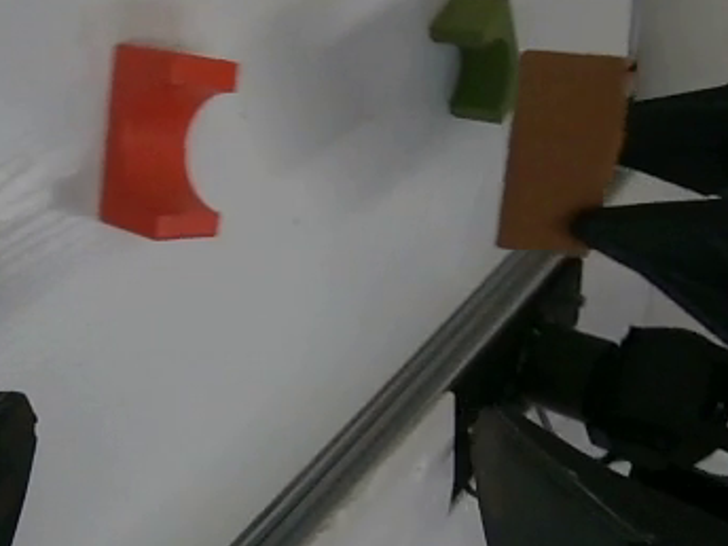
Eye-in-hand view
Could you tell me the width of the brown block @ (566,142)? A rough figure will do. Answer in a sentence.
From the image, the width of the brown block @ (566,142) is estimated at 3 cm.
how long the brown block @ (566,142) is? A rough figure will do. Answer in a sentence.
The estimated length of the brown block @ (566,142) is 6 cm.
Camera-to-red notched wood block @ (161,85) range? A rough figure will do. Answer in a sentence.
The z-distance from the camera to the red notched wood block @ (161,85) is 26 cm.
